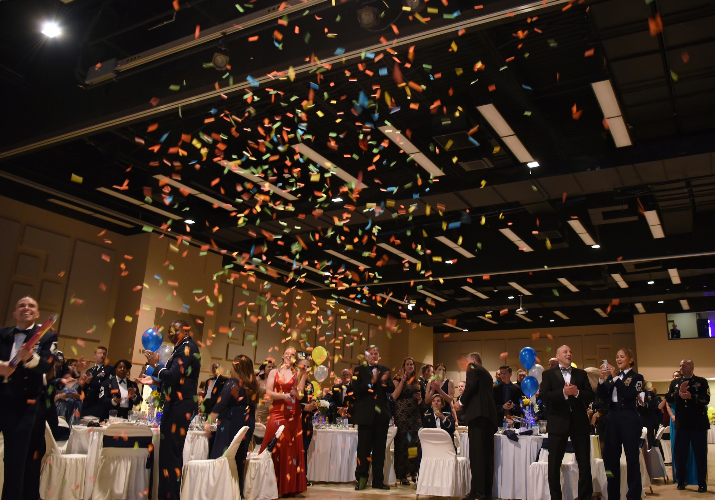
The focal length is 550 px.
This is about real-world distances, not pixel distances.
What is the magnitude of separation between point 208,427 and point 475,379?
278cm

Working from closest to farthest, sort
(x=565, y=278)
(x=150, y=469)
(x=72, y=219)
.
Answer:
1. (x=150, y=469)
2. (x=72, y=219)
3. (x=565, y=278)

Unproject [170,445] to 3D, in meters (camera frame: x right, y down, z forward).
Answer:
(-1.55, 1.62, 4.53)

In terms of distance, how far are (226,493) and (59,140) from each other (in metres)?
4.73

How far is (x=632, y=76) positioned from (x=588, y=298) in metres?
10.3

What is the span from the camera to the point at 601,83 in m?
5.76

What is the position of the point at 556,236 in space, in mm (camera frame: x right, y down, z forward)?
(3400, -223, 9320)

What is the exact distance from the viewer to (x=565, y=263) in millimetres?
10516

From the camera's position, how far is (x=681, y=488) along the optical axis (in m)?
7.17

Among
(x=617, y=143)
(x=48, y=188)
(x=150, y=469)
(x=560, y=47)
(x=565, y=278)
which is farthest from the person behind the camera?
(x=565, y=278)

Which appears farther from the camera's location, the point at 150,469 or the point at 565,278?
the point at 565,278

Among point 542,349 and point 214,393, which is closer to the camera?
point 214,393

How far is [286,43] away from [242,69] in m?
0.51

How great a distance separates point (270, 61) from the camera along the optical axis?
526 centimetres

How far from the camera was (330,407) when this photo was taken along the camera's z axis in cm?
852

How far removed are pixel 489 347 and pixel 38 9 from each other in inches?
718

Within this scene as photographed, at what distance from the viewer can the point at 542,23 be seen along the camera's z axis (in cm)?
551

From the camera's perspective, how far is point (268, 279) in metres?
14.6

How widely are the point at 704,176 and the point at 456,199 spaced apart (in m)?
3.42

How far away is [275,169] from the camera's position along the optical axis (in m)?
8.55

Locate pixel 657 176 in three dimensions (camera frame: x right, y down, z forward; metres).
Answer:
(4.12, -1.01, 7.48)

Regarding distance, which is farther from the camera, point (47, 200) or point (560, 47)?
point (47, 200)

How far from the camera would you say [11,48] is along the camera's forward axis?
6.10m
